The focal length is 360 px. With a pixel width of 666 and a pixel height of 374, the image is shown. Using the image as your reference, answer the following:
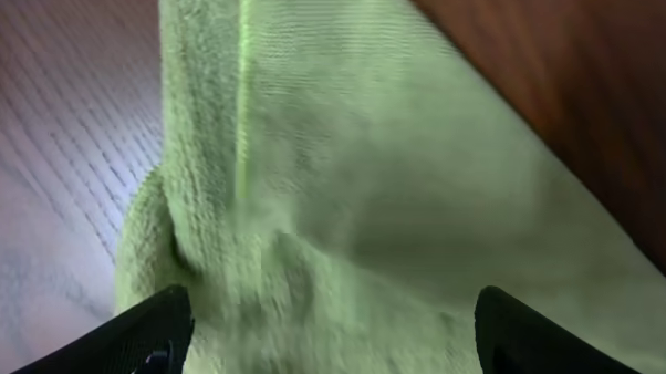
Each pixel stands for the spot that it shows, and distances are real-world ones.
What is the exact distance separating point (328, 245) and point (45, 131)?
0.470 feet

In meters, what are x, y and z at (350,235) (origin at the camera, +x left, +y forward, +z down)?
(-0.008, 0.171, 0.023)

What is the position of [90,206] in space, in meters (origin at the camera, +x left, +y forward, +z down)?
(0.117, 0.170, 0.009)

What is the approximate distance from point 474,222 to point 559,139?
0.177ft

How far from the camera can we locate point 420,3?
0.157 m

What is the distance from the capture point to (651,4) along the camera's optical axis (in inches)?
6.17

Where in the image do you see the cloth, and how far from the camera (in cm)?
(343,196), 16.9 cm

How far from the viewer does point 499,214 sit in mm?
170

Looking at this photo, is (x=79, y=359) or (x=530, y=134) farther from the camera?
(x=530, y=134)

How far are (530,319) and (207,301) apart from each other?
0.476 ft

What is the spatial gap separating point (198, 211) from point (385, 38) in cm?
11.7

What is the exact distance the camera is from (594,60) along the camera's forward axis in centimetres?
16.0

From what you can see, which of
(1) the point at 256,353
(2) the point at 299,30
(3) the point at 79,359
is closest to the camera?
(3) the point at 79,359

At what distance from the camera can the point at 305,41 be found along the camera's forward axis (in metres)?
0.159

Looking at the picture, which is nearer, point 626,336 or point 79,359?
point 79,359

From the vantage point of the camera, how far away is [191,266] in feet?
0.564

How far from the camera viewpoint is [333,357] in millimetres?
180

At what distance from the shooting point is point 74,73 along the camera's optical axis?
0.161 meters
